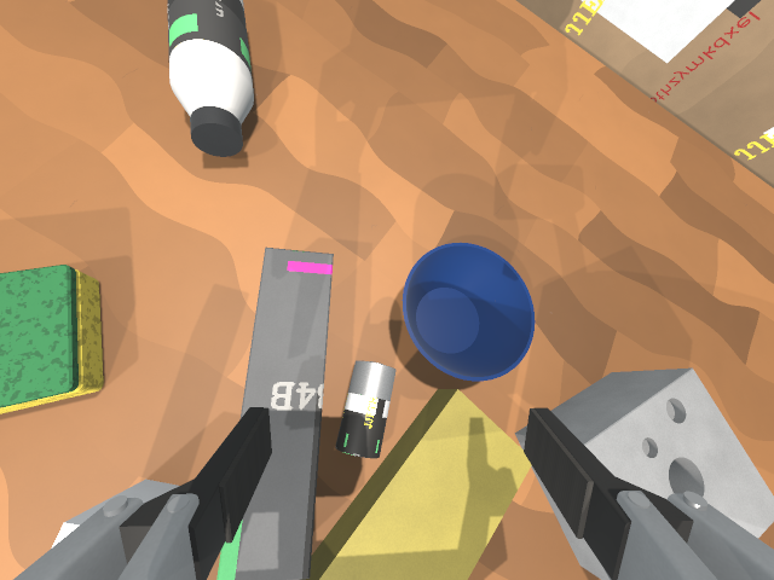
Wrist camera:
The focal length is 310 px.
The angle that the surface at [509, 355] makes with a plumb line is 21 degrees.
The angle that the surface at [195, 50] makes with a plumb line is 82 degrees.
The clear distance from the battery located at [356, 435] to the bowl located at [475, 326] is 0.8 inches.
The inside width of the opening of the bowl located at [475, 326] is 3.2 inches.
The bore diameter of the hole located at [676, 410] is 0.5 inches.
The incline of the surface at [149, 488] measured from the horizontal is 90 degrees.
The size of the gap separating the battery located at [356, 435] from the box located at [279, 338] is 0.4 inches.
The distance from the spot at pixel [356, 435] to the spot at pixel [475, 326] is 4.3 inches.
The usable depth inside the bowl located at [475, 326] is 1.4 inches.
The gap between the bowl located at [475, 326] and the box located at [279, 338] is 1.6 inches.
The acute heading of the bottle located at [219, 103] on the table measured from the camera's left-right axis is 78 degrees.
